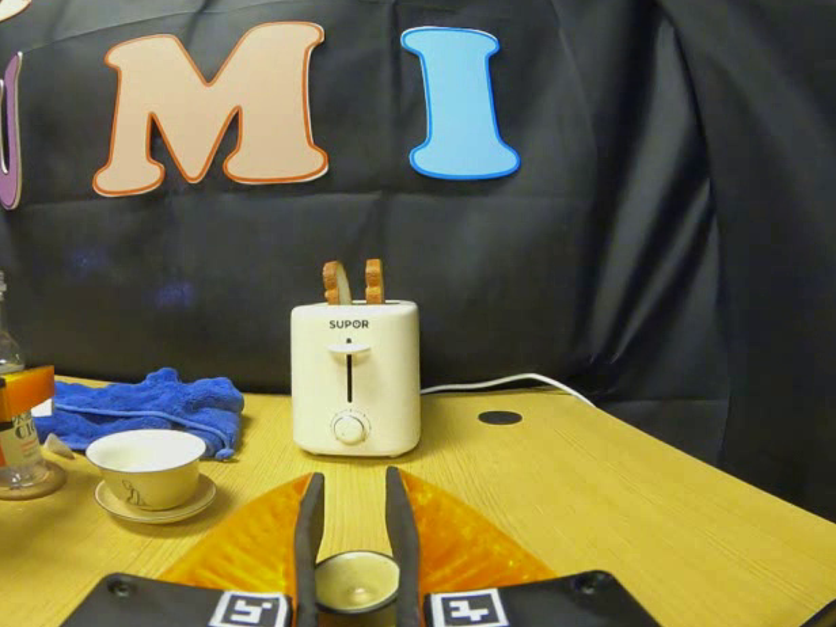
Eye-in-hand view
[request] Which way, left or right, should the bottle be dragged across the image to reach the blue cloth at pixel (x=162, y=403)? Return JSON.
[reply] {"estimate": "right"}
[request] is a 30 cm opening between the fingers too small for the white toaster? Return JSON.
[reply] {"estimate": false}
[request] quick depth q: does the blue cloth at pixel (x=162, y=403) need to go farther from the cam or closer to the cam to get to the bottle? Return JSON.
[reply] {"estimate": "closer"}
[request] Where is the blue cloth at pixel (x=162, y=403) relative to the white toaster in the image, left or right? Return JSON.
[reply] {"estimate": "left"}
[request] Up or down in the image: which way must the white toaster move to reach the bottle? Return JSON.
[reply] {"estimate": "down"}
